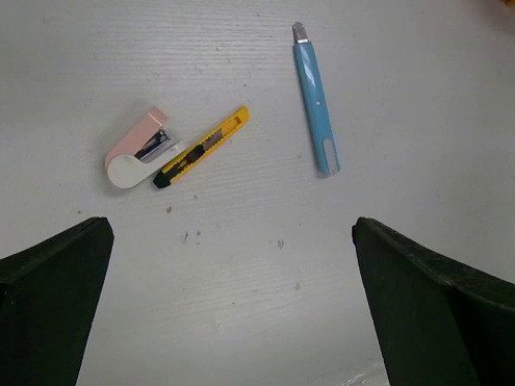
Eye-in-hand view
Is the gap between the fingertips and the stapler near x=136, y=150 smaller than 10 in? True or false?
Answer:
true
